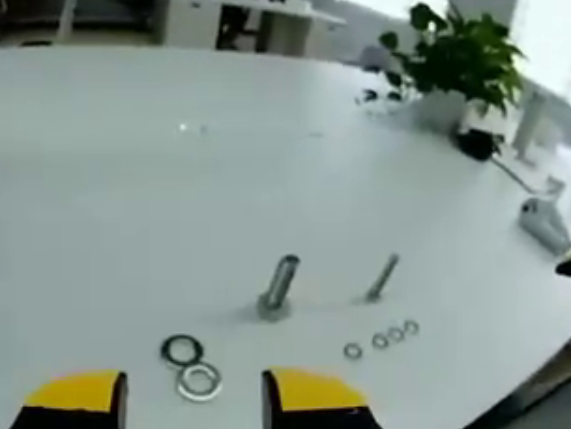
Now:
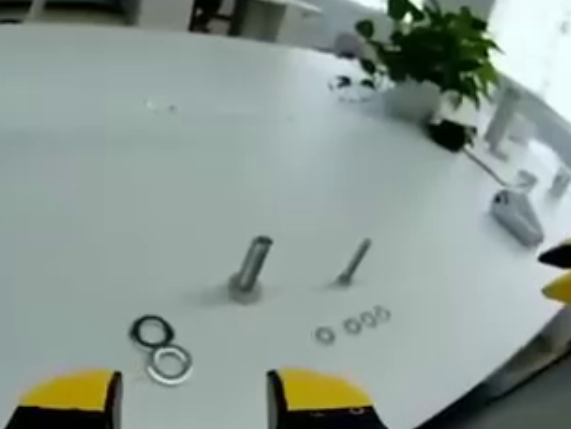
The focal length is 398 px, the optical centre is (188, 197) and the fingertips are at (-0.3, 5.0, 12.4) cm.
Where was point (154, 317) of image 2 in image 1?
[184, 336]
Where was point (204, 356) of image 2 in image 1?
[233, 374]
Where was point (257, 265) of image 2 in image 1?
[285, 283]
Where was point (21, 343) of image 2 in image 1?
[52, 360]
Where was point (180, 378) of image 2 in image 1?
[208, 395]
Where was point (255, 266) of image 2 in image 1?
[283, 285]
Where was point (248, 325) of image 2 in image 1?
[276, 342]
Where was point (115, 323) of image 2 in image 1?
[145, 342]
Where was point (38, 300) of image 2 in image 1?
[69, 319]
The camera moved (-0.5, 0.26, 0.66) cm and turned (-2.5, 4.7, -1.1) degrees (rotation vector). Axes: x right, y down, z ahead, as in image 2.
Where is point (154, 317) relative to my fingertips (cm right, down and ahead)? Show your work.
Same point in image 1: (184, 336)
Lens distortion: small
Without the rotation = (184, 336) rotated by (2.5, -4.7, 1.1) degrees = (149, 317)
Disparity in x = 149 - 154 = -5 px, too small to triangulate
Estimated depth ~ 32.8 cm
Right of the camera ~ -2.9 cm
Down from the camera ~ 10.2 cm
Offset = (right, down, depth) - fingertips = (-2.9, 10.2, 32.8) - (-0.3, 5.0, 12.4) = (-2.6, 5.2, 20.4) cm
If I closed now, would that point be between the fingertips? no
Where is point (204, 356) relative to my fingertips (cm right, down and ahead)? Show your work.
Same point in image 1: (233, 374)
Lens distortion: too large to triangulate
Estimated depth ~ 30.6 cm
Right of the camera ~ 1.4 cm
Down from the camera ~ 13.0 cm
Offset = (right, down, depth) - fingertips = (1.4, 13.0, 30.6) - (-0.3, 5.0, 12.4) = (1.7, 8.0, 18.2) cm
If I closed now, would that point be between the fingertips? no
